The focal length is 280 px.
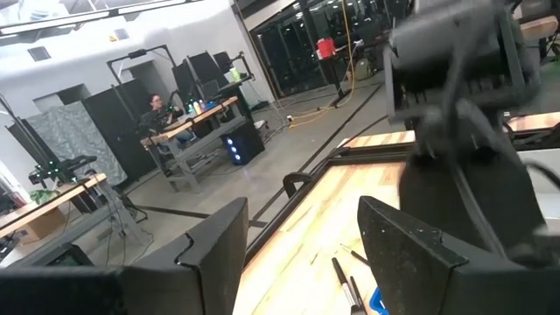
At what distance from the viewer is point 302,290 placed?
1.604 ft

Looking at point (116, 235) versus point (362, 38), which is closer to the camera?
point (116, 235)

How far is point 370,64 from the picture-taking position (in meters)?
4.83

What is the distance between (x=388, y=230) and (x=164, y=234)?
325.5 centimetres

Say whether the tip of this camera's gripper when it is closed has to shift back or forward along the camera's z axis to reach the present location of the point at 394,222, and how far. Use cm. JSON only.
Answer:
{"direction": "back", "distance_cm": 2.8}

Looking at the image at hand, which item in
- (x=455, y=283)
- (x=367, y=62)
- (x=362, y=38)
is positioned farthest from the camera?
(x=367, y=62)

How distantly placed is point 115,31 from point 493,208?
19.014ft

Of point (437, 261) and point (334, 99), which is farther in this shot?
point (334, 99)

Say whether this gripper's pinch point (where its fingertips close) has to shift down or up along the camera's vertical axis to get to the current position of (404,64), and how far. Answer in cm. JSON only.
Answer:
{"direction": "up", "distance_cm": 8.7}

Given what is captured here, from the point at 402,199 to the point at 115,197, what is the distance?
3.29 meters

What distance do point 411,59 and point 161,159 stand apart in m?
4.08

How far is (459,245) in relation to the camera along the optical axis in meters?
0.07

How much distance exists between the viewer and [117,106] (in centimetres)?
445.8

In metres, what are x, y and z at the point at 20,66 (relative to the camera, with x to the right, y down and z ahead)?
(-3.745, -1.337, 4.023)

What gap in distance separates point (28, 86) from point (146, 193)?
7.417 feet

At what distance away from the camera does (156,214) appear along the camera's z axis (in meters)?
3.58

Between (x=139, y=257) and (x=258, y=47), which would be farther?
(x=258, y=47)

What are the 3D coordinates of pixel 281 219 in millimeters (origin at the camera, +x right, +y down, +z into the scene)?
(-1, 147, 707)

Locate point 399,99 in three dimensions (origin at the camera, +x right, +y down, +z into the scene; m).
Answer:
(0.086, -0.044, 0.206)

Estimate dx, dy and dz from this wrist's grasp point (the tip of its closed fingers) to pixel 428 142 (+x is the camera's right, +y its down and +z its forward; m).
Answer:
(0.065, -0.028, 0.036)

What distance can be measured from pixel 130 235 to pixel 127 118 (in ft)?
7.29

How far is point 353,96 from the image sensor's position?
4901 mm

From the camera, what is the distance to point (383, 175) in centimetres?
71.6

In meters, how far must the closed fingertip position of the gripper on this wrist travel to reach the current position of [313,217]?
0.58

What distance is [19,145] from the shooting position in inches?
150.29

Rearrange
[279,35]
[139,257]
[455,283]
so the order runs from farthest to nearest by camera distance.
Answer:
1. [279,35]
2. [139,257]
3. [455,283]

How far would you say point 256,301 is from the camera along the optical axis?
506 millimetres
